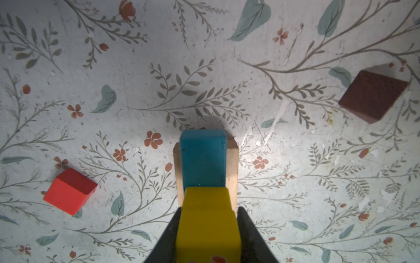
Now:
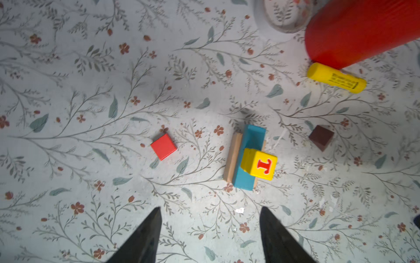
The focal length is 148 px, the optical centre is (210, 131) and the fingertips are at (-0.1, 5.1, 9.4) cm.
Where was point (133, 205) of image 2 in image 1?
[80, 260]
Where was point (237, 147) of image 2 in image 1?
[179, 175]
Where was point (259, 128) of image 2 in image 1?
[211, 132]
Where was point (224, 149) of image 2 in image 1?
[174, 168]
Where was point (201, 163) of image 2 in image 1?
[144, 195]
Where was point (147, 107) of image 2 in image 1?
[13, 135]
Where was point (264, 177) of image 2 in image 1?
out of view
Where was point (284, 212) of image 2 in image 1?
[297, 228]
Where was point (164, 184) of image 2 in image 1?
[105, 232]
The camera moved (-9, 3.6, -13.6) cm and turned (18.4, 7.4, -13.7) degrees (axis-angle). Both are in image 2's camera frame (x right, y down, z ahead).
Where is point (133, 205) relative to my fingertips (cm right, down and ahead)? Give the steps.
Match in image 1: (80, 260)
Lens distortion: small
Without the rotation = (80, 260) rotated by (-18.4, -7.4, 13.7) degrees = (-95, 355)
Disparity in x = -95 - 133 = -228 px
Pixels from centre = -95 - 210 = -305 px
Depth = (focal length * move right - pixels from centre * move ahead) / disparity = (148 * (-9) - (-305) * (-13.6)) / (-228) = (-1332 - 4148) / (-228) = -5480 / (-228) = 24.0 cm
Right of the camera ≈ -12.4 cm
Down from the camera ≈ 11.2 cm
From the fingertips = (right, down, depth) - fingertips = (-12.4, 11.2, 24.0) - (-0.1, 5.1, 9.4) = (-12.3, 6.1, 14.6) cm
Between the fingers? no
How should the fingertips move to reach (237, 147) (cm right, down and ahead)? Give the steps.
Match in image 1: (179, 175)
Lens distortion: small
Without the rotation = (179, 175) rotated by (-18.4, -7.4, 13.7) degrees = (133, 224)
Disparity in x = 133 - 237 = -104 px
Pixels from centre = 133 - 210 = -77 px
Depth = (focal length * move right - pixels from centre * move ahead) / disparity = (148 * (-9) - (-77) * (-13.6)) / (-104) = (-1332 - 1047.2) / (-104) = -2379.2 / (-104) = 22.9 cm
Right of the camera ≈ 4.2 cm
Down from the camera ≈ 2.3 cm
From the fingertips = (right, down, depth) - fingertips = (4.2, 2.3, 22.9) - (-0.1, 5.1, 9.4) = (4.3, -2.8, 13.5) cm
Between the fingers? no
